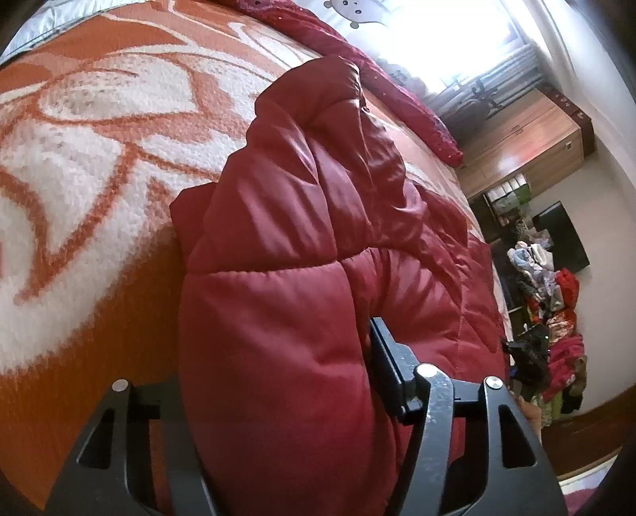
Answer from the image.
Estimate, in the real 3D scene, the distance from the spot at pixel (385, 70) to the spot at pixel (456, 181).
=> It's about 84.7 cm.
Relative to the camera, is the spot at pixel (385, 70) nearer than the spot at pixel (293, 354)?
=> No
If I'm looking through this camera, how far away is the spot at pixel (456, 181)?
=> Somewhere near 107.0 cm.
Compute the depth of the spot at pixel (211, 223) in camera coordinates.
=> I'd estimate 7.7 cm.
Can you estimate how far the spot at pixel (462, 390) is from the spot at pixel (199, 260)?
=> Straight line: 10.0 cm.
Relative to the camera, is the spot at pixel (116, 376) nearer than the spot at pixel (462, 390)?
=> No
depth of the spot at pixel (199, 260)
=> 7.2 cm.
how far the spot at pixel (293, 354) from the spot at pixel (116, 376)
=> Best guess: 10.5 cm.
